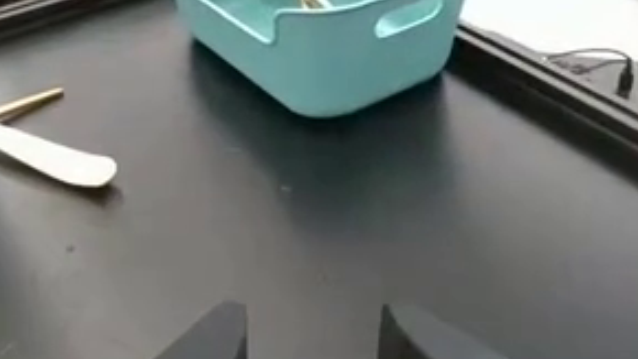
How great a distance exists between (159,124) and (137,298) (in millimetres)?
148

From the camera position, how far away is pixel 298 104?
43.0cm

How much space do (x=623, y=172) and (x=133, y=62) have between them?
0.327m

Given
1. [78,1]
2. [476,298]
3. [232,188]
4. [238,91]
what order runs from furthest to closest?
[78,1] → [238,91] → [232,188] → [476,298]

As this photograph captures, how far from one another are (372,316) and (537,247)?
93mm

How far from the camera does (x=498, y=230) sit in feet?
1.203

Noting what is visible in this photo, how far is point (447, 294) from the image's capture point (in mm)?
331

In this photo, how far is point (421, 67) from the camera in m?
0.445

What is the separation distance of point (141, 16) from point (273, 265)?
12.14 inches

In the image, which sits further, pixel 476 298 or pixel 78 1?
pixel 78 1

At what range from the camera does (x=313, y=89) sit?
1.373 feet

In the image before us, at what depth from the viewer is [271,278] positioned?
34.1 cm

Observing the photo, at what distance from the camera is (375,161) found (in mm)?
412

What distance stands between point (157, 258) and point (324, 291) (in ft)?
0.282

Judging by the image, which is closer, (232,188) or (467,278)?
(467,278)

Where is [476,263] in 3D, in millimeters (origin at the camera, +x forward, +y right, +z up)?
(348, 74, -40)

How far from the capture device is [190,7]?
488 millimetres

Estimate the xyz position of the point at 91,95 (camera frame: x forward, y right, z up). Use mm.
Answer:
(474, -155, 57)

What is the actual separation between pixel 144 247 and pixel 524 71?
25.5 centimetres

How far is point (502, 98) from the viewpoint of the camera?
463mm

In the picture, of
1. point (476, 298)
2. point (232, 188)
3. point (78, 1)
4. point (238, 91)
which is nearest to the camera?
point (476, 298)

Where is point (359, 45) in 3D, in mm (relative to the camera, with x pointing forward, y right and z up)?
(404, 21, 74)
